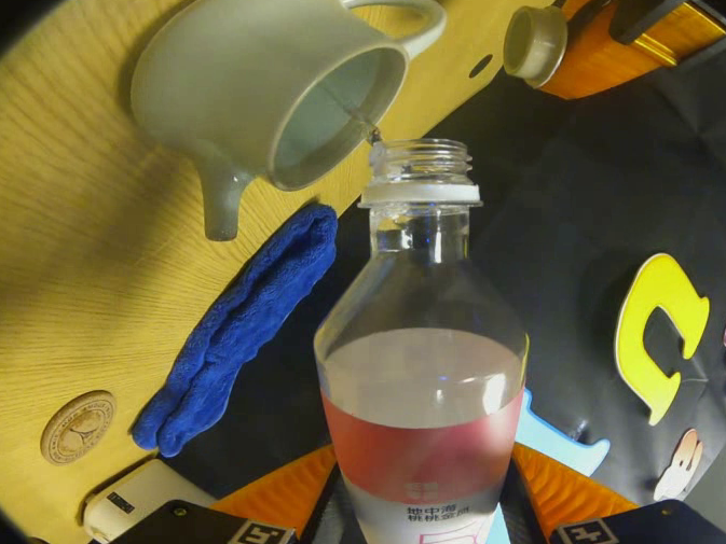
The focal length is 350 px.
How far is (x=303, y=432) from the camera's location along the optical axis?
1.406 ft

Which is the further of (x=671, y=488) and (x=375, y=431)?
(x=671, y=488)

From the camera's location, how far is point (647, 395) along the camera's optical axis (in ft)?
1.394

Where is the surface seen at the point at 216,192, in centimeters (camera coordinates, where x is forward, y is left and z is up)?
(9.5, 4.5, 2.7)

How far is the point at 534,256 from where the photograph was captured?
0.456 metres

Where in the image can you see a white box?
(145,502)

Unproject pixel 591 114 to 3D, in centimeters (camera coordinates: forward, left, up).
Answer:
(45.1, -38.6, 33.3)

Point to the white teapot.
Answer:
(248, 81)

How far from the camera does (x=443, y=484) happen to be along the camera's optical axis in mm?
74

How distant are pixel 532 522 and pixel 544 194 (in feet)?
1.697

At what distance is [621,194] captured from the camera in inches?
18.05

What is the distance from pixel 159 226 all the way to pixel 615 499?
255 millimetres

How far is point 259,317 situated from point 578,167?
0.539 m

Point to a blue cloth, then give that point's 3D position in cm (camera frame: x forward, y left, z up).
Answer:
(238, 328), at (31.8, 12.3, -5.9)

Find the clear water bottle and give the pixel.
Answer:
[421, 360]

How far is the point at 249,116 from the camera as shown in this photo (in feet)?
0.240

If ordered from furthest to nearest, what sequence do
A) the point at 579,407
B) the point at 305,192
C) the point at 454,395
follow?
the point at 579,407, the point at 305,192, the point at 454,395

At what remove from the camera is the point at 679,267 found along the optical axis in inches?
16.99

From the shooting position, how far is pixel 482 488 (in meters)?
0.080

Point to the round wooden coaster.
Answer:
(79, 424)

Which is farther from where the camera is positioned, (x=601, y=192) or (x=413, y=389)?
(x=601, y=192)

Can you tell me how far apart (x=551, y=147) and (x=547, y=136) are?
2.3 centimetres
